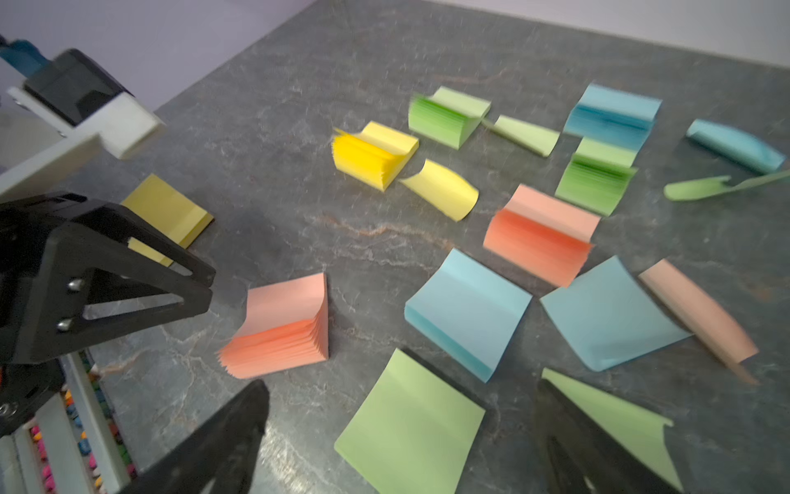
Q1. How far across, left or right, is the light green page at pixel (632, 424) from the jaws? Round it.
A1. 6 inches right

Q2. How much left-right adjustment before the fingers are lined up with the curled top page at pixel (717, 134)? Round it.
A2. 13 inches right

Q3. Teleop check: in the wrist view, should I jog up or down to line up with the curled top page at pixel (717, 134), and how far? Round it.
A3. 2 inches up

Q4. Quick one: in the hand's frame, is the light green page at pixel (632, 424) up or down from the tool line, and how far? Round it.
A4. 4 inches down

